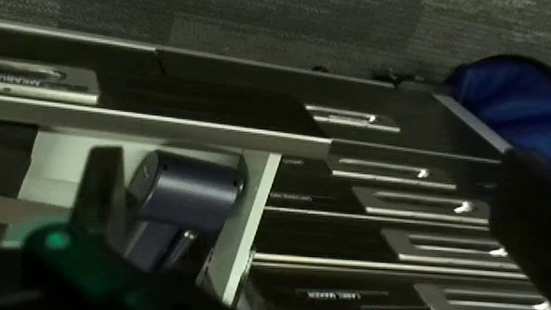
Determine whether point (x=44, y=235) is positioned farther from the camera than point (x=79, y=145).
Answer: No.
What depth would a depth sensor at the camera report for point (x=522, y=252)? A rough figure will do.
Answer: 16 centimetres.
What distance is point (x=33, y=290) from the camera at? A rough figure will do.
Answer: 11 centimetres.
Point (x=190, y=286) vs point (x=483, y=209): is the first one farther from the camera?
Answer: No.
